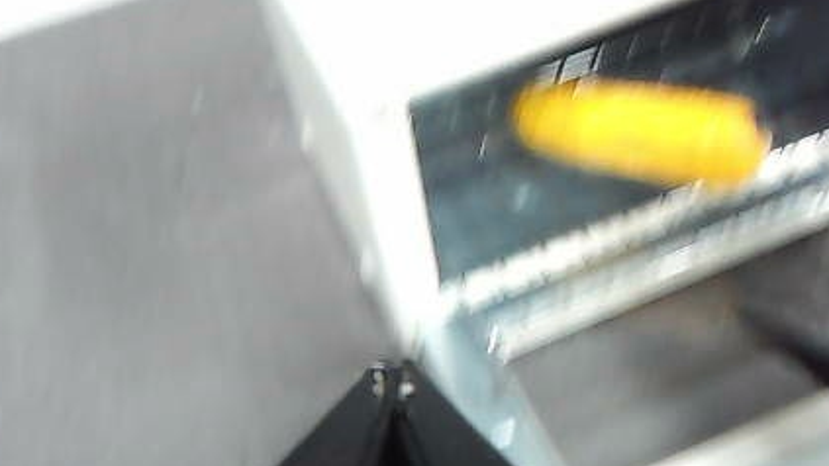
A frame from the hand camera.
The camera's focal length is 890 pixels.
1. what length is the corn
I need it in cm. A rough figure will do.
13 cm
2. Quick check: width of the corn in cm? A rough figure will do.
5 cm
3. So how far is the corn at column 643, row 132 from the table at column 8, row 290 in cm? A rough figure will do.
43 cm
